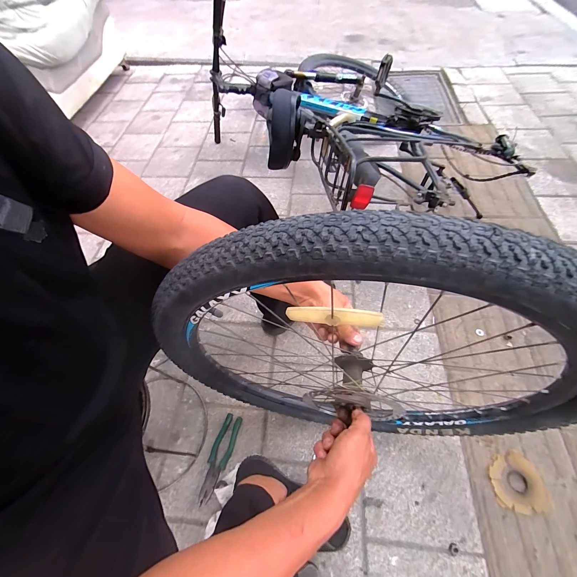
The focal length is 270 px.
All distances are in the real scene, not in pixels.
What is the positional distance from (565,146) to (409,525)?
1640 mm

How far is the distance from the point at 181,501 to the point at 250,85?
1.455 m

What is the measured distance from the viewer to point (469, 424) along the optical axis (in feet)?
1.733

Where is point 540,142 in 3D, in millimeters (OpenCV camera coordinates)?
(1172, -677, 1259)

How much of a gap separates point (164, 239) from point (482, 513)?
0.847 metres

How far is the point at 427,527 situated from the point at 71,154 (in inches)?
34.74

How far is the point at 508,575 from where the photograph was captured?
1.764ft

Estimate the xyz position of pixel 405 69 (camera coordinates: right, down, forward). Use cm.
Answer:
(73.0, -137.2, 169.3)

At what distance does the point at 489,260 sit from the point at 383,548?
70.4cm

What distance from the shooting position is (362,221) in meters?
0.200

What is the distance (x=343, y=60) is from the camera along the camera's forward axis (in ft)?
4.789

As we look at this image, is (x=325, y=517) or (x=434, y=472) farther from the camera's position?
(x=434, y=472)

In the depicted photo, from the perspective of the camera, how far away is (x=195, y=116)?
152.8cm

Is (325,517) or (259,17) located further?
(259,17)

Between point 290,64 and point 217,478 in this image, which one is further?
point 290,64

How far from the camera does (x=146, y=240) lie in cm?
34.1

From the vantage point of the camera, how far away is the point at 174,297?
302 mm

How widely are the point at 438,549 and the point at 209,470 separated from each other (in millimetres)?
531

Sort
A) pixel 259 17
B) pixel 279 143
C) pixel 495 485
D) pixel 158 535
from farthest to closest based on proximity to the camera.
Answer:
1. pixel 259 17
2. pixel 279 143
3. pixel 495 485
4. pixel 158 535

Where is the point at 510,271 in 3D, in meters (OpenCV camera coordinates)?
(0.153, -0.012, 0.187)

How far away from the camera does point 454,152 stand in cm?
91.3

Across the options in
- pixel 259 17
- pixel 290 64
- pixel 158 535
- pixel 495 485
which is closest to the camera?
pixel 158 535

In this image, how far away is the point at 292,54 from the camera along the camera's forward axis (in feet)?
6.007
